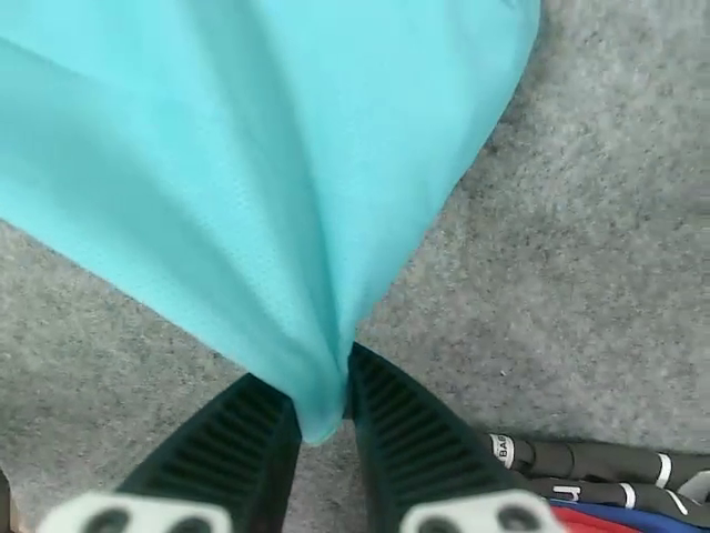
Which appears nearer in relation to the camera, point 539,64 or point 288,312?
point 288,312

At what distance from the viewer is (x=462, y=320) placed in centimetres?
21.4

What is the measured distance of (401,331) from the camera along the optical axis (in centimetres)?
21.6

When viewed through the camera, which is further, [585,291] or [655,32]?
[585,291]

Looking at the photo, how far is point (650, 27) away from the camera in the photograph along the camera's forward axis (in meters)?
0.171

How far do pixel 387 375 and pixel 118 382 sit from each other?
15.9 cm

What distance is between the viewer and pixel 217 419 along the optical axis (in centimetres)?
9.7

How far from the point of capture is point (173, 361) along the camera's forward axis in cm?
21.8

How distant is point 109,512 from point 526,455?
19.9 centimetres

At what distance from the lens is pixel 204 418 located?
0.097m

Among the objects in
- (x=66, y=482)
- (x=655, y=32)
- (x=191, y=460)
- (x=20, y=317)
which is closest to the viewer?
(x=191, y=460)

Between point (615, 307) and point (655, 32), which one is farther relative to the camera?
point (615, 307)

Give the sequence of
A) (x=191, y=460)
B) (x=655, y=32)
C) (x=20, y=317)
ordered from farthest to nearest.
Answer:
1. (x=20, y=317)
2. (x=655, y=32)
3. (x=191, y=460)

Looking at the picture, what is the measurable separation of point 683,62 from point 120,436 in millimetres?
278

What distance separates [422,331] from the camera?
0.217m

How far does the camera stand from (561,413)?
23.5 centimetres

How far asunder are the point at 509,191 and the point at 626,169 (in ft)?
0.145

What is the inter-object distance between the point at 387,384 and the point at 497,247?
0.108m

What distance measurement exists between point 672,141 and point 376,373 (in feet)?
0.493

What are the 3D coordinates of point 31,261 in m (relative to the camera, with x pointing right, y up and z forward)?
(-0.132, 0.002, 0.198)

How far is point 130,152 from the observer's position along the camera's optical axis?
0.132 m

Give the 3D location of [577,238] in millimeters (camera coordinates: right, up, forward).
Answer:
(85, 12, 201)

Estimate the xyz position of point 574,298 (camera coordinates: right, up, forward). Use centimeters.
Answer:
(8.8, -1.3, 21.2)
